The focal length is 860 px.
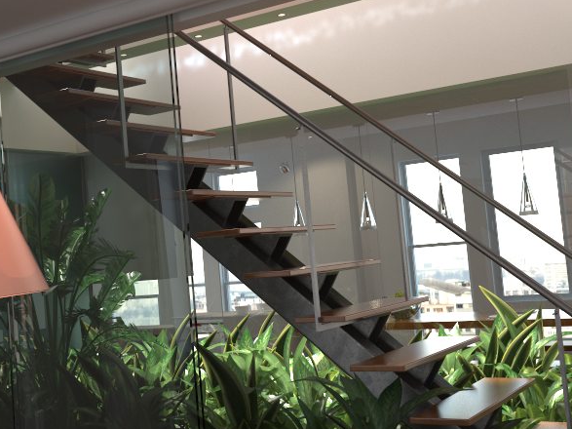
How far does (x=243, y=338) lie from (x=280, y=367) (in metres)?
0.28

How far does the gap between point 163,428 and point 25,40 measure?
1.54 m

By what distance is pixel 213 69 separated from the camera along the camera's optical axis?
575 centimetres

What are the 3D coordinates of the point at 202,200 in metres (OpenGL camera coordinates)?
(-0.35, 0.06, -3.54)

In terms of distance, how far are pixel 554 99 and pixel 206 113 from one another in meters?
2.24

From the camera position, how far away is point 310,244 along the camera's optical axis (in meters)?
3.00

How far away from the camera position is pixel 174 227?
3012 millimetres

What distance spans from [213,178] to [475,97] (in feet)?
6.18

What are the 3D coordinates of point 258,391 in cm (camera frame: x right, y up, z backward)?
(-12, -77, -377)

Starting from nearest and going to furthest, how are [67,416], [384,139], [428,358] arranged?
[428,358], [67,416], [384,139]

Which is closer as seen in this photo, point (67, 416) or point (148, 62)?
point (148, 62)

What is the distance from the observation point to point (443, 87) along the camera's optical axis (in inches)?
195

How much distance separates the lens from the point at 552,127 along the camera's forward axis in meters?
4.79

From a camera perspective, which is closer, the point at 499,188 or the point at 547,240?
the point at 547,240

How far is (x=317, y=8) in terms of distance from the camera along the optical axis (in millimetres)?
4658

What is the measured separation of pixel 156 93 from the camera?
120 inches

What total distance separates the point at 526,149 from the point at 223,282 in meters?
2.20

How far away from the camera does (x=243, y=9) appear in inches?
118

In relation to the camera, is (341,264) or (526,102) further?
(526,102)

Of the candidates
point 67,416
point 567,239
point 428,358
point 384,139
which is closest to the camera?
point 428,358

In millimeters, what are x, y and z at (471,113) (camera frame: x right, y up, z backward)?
(1062, 581, -5020)

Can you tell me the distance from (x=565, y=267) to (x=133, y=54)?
110 inches

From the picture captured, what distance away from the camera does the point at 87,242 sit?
127 inches
